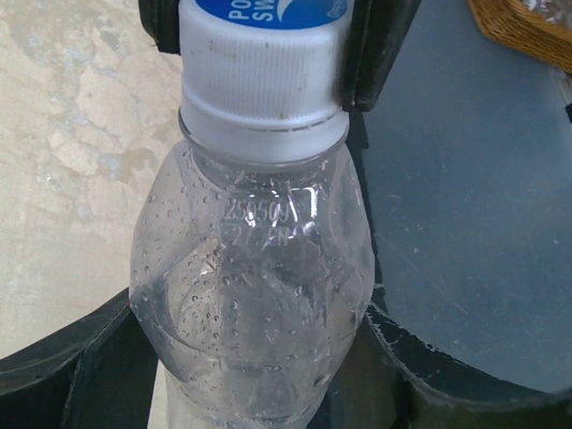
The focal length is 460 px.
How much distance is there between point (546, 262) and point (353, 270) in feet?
1.735

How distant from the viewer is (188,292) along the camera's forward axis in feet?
0.304

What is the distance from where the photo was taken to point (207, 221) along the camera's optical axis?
86 mm

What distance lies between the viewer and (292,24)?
6.6 cm

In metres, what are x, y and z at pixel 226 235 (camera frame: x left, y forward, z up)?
(0.011, 0.086, -0.004)

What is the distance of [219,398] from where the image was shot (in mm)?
111

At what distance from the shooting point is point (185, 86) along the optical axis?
76mm

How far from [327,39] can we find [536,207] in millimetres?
591

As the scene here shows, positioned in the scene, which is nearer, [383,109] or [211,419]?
[211,419]

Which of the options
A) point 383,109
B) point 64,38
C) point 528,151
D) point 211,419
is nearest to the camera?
point 211,419

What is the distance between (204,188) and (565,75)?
84.1 cm

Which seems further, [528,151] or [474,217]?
[528,151]

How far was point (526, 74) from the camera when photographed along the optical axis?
0.698 metres

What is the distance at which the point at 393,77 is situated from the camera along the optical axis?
0.552m

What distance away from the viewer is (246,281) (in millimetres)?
90

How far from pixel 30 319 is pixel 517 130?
60.7 cm

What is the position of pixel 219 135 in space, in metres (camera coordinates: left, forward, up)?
(0.011, 0.076, 0.013)

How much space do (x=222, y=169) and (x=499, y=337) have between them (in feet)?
1.507

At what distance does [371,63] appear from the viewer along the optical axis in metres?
0.070

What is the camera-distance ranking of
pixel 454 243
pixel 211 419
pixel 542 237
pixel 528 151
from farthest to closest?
pixel 528 151 > pixel 542 237 > pixel 454 243 > pixel 211 419

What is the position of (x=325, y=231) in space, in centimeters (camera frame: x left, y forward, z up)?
(-0.8, 9.1, -0.3)

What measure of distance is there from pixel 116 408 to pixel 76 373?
2.3 centimetres

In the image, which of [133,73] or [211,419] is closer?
[211,419]
